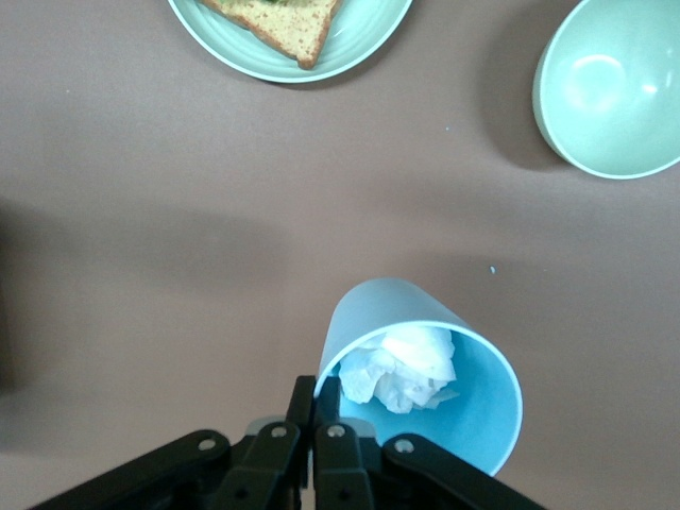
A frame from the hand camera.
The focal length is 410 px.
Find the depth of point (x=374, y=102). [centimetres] Around 34.2 centimetres.
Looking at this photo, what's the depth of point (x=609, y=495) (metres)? Around 0.445 metres.
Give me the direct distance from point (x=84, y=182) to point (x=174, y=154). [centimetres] Around 8.7 centimetres.
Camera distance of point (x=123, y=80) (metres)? Around 0.339 metres.
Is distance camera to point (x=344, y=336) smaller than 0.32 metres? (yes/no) Yes.
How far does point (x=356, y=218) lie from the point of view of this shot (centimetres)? Around 36.8 centimetres.
